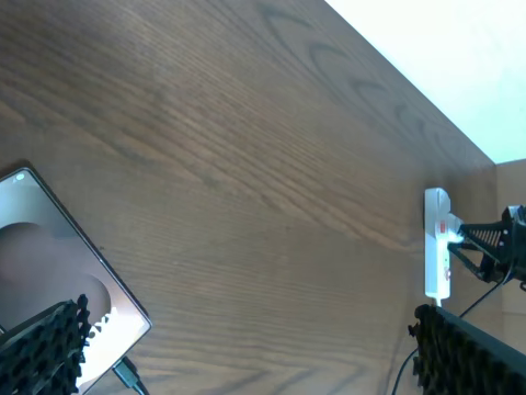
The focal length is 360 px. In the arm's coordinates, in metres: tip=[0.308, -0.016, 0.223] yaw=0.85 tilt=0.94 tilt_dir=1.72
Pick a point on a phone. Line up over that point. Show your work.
Phone: pixel (4, 241)
Spot straight below the gripper: (55, 289)
Offset right in the image ~ -0.035 m
Offset up in the image ~ 0.033 m
Image right, in the arm's axes = (cos(yaw), sin(yaw)) = (cos(0.85), sin(0.85)) = (0.660, 0.751)
Image up, in the arm's axes = (-sin(yaw), cos(yaw)) = (-0.751, 0.660)
Move = offset right * image right + offset up * image up = -0.035 * (0.660, 0.751) + 0.033 * (-0.751, 0.660) = (-0.048, -0.005) m
Target = tip + move = (0.308, -0.016) + (-0.048, -0.005) = (0.260, -0.021) m
Distance to move = sqrt((-0.048)**2 + (-0.005)**2) = 0.048 m
Lined up before the move (within 0.02 m)? 0.048 >= 0.02, so no
